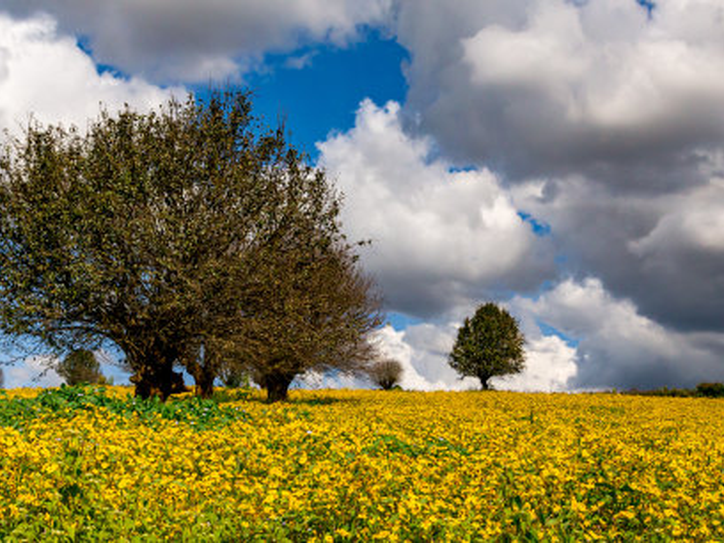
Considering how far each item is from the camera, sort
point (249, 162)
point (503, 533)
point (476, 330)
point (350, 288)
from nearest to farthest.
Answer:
point (503, 533) → point (249, 162) → point (350, 288) → point (476, 330)

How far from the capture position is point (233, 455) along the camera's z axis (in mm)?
12000

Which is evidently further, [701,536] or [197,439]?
[197,439]

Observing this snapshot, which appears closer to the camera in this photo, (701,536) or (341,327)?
(701,536)

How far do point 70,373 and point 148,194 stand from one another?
4137 cm

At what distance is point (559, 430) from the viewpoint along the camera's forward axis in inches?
659

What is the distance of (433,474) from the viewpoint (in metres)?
10.6

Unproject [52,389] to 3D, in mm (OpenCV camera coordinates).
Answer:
(-8468, 3236, 19709)

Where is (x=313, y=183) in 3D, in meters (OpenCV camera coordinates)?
(-1.86, -3.37, 27.05)

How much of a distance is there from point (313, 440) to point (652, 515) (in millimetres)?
6433

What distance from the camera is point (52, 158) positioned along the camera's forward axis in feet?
78.7

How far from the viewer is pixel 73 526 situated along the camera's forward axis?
772 cm

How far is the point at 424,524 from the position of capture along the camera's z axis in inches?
286

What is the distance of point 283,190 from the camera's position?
2613 centimetres

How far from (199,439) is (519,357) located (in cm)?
5334

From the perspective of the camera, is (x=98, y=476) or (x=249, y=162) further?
(x=249, y=162)

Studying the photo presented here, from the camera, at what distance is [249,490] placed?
28.5 ft

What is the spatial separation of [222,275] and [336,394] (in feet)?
65.1

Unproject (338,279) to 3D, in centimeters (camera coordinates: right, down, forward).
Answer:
(-101, 34, 2996)

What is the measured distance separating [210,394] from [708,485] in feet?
76.1

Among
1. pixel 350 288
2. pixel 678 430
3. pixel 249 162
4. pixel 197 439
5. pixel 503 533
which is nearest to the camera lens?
pixel 503 533

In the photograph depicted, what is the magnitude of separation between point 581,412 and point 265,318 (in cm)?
1273

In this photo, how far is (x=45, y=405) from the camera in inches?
702
